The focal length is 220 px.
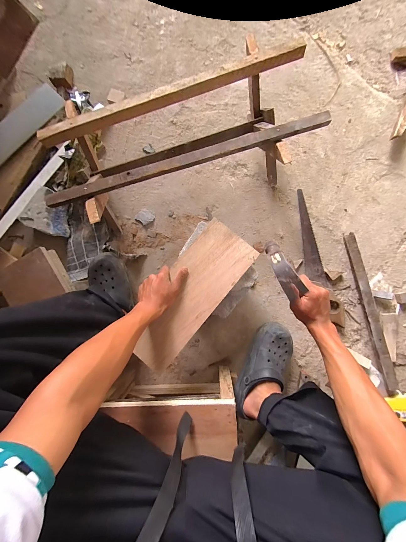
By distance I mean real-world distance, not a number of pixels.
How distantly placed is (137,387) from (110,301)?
303 mm

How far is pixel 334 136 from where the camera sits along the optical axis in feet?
2.281

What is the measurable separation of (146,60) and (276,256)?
85.2 centimetres

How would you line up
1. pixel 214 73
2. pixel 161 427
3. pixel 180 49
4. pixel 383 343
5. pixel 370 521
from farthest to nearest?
1. pixel 180 49
2. pixel 383 343
3. pixel 214 73
4. pixel 161 427
5. pixel 370 521

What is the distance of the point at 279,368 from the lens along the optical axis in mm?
590

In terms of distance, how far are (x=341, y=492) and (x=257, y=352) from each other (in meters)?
0.301

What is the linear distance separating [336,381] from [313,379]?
314mm

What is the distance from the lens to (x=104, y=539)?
24.8 cm

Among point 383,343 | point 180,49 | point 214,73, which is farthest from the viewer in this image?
point 180,49

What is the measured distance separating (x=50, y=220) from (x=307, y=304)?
759 mm

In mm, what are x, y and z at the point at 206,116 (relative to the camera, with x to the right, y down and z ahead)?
(12, -516, 729)

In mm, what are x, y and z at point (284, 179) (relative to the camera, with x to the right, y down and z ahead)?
(262, -294, 701)

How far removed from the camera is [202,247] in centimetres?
54.8

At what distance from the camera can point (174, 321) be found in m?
0.532

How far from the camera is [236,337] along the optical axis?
69.0cm

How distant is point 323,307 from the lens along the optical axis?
452 millimetres

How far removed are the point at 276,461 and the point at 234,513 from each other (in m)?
0.454

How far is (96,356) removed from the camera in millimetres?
300

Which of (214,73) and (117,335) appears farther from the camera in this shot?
(214,73)

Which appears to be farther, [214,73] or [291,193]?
[291,193]

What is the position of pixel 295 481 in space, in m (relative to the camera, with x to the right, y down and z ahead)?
(0.151, 0.344, 0.355)

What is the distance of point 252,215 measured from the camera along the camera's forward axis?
2.283 ft

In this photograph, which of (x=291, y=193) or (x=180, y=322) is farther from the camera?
(x=291, y=193)
